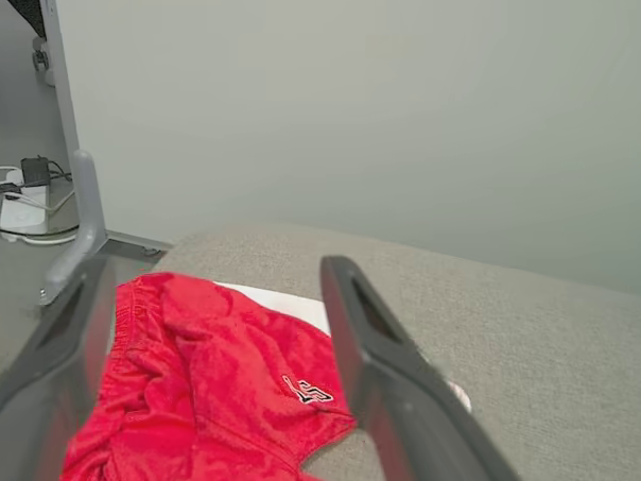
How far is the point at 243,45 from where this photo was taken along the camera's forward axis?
0.680 m

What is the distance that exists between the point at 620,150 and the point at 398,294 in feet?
1.299

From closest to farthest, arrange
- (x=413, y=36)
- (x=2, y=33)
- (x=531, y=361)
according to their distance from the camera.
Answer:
(x=531, y=361)
(x=413, y=36)
(x=2, y=33)

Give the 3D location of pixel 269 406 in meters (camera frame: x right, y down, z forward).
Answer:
(-0.030, 0.097, 0.305)

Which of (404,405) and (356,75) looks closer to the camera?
(404,405)

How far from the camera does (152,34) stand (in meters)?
0.690

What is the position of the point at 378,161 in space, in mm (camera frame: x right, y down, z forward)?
(78, -110, 747)

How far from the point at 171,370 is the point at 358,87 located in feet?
1.560

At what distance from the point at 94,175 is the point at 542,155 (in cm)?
68.7

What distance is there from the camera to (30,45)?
6.191 feet

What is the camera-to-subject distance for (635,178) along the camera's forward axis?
700mm

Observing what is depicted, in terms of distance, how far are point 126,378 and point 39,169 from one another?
3.320ft

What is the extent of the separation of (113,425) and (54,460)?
269 mm

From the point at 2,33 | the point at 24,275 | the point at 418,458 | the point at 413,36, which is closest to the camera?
the point at 418,458

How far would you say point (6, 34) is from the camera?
1996mm

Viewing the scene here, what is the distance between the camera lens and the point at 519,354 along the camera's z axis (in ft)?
1.355

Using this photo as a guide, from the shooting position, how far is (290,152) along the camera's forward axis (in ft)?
2.505

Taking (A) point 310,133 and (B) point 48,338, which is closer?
(B) point 48,338

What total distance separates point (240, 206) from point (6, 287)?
494 millimetres

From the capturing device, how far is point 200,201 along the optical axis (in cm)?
84.9

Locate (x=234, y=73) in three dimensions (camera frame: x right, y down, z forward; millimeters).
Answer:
(-118, -230, 706)

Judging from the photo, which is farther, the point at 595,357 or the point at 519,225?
the point at 519,225

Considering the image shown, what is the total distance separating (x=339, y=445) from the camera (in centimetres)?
33.1
